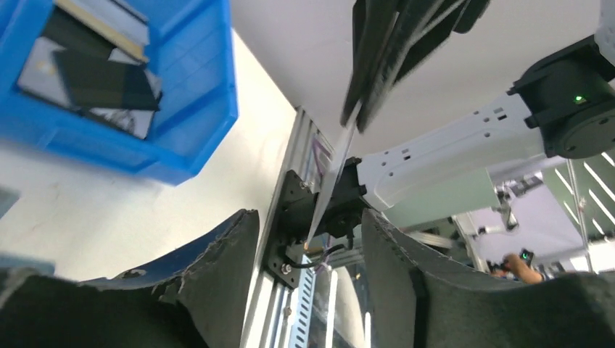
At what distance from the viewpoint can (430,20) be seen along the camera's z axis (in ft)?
0.390

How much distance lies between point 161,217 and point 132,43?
185 mm

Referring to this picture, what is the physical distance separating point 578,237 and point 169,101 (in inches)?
156.15

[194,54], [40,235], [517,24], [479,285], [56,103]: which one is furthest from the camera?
[517,24]

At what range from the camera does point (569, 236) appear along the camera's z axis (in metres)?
3.094

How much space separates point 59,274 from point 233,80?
20.2cm

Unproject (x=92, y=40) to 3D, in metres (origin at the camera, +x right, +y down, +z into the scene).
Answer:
(-0.206, -0.128, 0.291)

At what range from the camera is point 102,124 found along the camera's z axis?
10.55 inches

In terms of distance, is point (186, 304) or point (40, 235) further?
point (40, 235)

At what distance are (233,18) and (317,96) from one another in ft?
0.745

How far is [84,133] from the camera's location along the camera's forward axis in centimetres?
21.0

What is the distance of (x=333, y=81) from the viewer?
2.187 ft

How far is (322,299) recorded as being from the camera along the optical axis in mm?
480

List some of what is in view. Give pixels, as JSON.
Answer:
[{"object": "pale card", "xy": [328, 185]}]

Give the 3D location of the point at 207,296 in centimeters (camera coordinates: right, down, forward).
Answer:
(-2.7, 3.1, 8.1)

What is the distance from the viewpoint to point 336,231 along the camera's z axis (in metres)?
0.422

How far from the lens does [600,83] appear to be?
0.285 m

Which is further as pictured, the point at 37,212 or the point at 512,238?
the point at 512,238
